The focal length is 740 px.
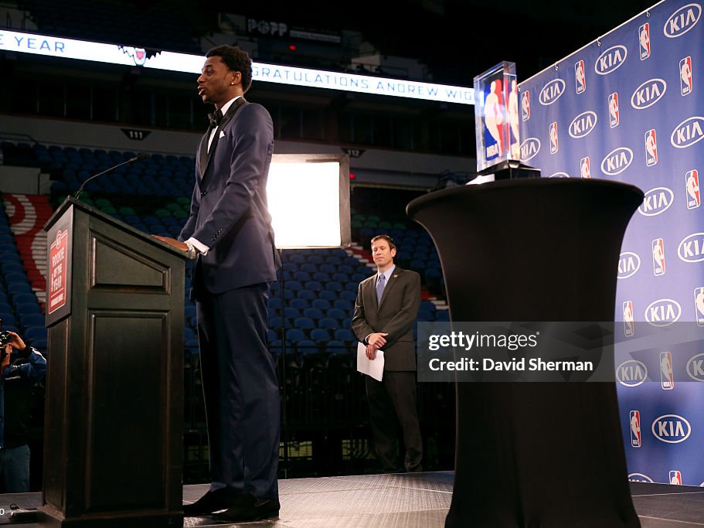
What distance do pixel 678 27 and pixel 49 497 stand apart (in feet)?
11.4

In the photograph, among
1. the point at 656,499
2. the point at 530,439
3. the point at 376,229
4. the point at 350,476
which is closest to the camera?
the point at 530,439

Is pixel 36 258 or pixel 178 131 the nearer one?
pixel 36 258

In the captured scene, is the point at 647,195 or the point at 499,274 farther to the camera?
the point at 647,195

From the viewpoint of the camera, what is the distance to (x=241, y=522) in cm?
192

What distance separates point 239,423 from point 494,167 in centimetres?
106

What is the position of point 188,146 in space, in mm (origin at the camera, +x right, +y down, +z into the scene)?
(-3202, -2307, 14528)

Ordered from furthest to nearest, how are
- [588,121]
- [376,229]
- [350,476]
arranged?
[376,229]
[588,121]
[350,476]

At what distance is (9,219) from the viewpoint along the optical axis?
11.0 m

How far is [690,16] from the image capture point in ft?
11.9

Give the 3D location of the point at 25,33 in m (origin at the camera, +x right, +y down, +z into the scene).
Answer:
(-5.41, -3.82, 12.23)

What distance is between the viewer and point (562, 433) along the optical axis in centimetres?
130

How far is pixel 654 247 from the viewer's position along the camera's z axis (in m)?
3.75

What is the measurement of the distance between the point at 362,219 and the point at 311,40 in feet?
15.9

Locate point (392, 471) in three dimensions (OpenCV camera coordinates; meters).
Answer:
(0.23, 1.14, 4.09)

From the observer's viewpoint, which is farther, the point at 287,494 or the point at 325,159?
the point at 325,159

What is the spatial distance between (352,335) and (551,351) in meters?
7.52

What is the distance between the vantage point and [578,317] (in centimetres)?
132

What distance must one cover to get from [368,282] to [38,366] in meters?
1.93

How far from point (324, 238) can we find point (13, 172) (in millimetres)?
9835

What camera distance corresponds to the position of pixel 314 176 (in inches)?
150

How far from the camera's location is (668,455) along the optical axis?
143 inches

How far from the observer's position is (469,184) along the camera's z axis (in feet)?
4.35
